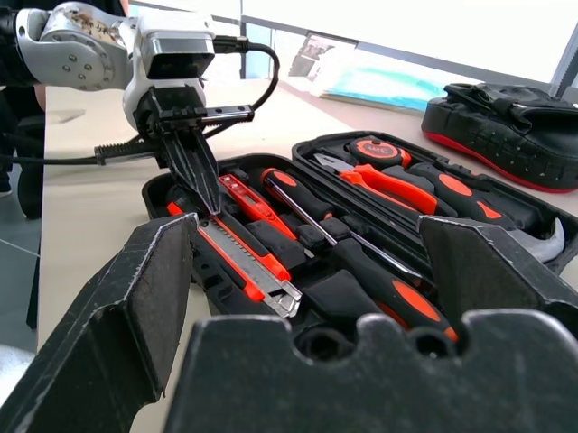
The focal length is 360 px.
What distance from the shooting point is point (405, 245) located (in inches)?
9.77

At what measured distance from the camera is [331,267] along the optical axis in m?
0.233

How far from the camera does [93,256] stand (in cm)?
24.6

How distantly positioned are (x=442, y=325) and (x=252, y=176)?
0.206 m

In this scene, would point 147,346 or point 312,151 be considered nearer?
point 147,346

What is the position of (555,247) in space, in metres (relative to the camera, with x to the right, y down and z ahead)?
(0.197, 0.025, 0.257)

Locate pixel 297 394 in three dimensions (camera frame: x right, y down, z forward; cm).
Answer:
(0.1, 2.1, 4.1)

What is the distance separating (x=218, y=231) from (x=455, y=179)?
0.226 metres

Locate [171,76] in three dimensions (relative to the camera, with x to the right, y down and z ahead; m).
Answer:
(-0.078, -0.094, 0.243)

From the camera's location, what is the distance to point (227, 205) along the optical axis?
0.274m

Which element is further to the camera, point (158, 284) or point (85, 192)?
point (85, 192)

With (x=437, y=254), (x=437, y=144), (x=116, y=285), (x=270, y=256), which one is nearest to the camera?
(x=116, y=285)

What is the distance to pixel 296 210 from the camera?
27.3 cm

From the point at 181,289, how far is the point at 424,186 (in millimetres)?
282

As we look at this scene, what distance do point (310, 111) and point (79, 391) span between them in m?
0.566

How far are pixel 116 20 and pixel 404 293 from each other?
11.97 inches

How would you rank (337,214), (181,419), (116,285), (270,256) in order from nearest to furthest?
(181,419), (116,285), (270,256), (337,214)

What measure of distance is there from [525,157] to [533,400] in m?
0.437

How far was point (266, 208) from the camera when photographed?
27.6cm

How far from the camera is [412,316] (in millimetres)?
194

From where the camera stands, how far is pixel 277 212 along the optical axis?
0.287 meters

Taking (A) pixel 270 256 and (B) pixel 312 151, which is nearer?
(A) pixel 270 256

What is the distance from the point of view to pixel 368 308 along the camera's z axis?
7.62 inches
